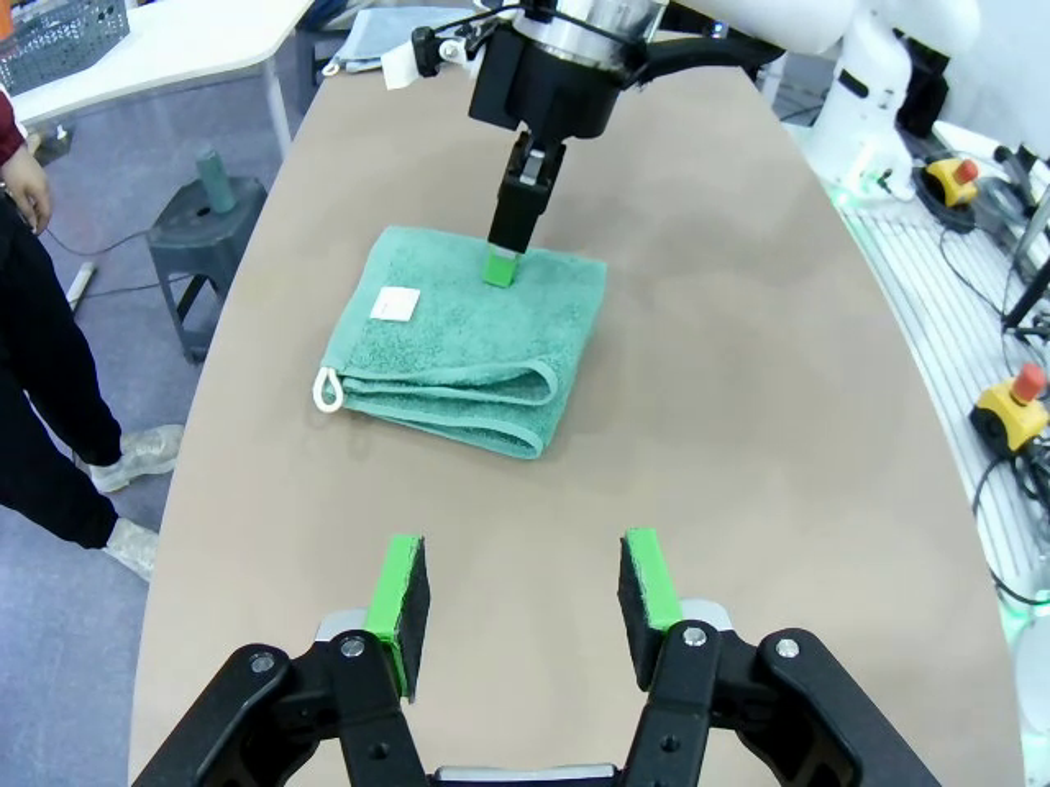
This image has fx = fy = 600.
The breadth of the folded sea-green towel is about 178 millimetres.
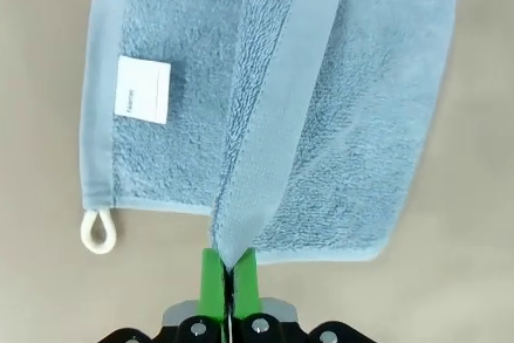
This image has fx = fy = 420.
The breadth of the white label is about 28 millimetres.
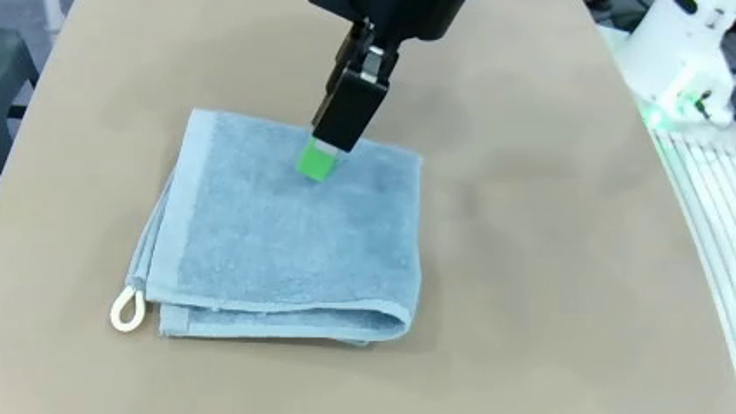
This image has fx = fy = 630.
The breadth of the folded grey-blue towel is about 197 millimetres.
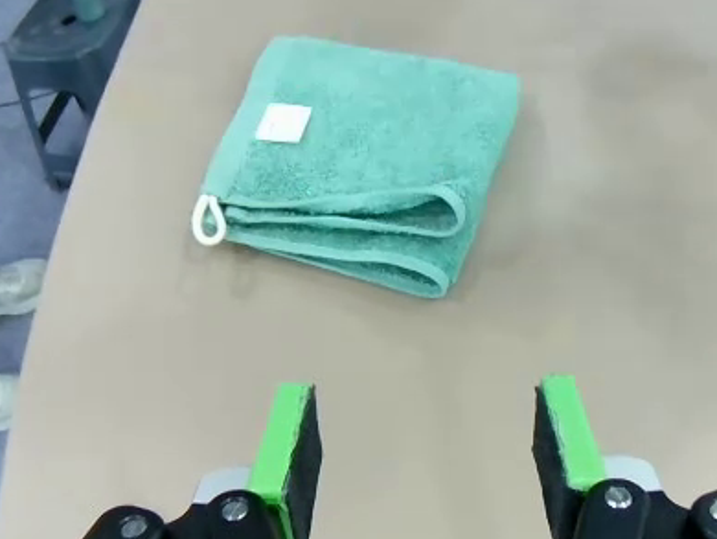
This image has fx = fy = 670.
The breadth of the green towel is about 178 millimetres.
